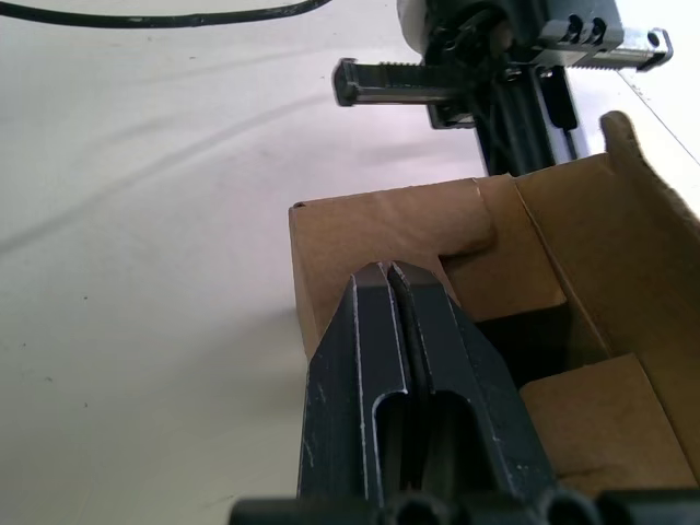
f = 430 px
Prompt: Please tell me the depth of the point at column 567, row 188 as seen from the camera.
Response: About 0.108 m.

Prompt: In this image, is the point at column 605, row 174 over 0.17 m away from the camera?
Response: No.

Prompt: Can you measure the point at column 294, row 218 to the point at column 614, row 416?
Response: About 0.084 m.

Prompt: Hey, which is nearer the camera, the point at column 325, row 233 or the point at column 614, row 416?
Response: The point at column 614, row 416.

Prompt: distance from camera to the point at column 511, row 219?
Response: About 0.116 m.

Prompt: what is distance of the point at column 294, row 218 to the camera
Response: About 0.113 m.

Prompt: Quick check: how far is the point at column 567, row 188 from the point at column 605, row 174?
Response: About 0.012 m.

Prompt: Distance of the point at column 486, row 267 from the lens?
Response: About 0.111 m.

